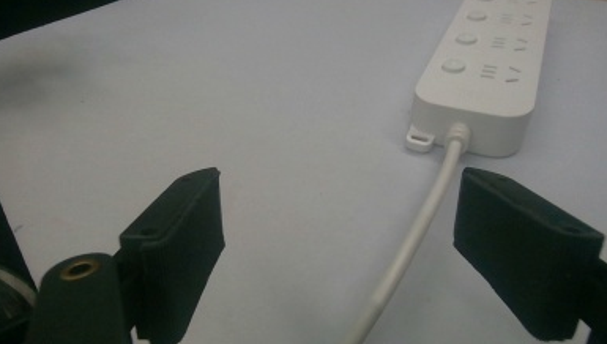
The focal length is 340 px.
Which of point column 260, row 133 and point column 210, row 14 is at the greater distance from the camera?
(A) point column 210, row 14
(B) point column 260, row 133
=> A
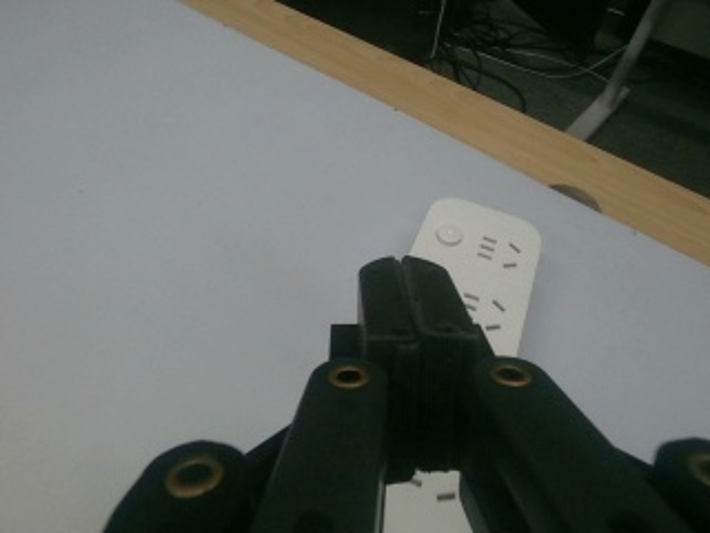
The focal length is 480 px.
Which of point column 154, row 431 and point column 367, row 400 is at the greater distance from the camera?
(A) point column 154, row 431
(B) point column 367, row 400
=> A
